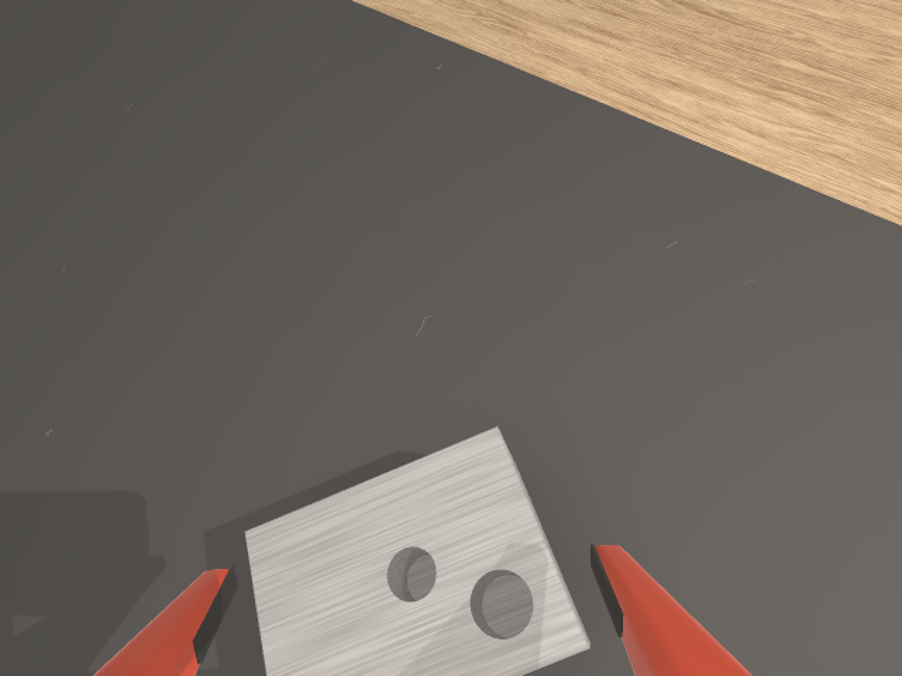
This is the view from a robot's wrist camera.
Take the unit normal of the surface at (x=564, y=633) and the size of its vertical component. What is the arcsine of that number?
~90°
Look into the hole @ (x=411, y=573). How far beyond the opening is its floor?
~19 millimeters
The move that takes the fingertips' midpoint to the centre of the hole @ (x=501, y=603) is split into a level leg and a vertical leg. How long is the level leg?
~17 millimeters
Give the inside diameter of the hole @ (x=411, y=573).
~14 millimeters
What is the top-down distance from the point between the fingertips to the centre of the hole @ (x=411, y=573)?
~9 millimeters
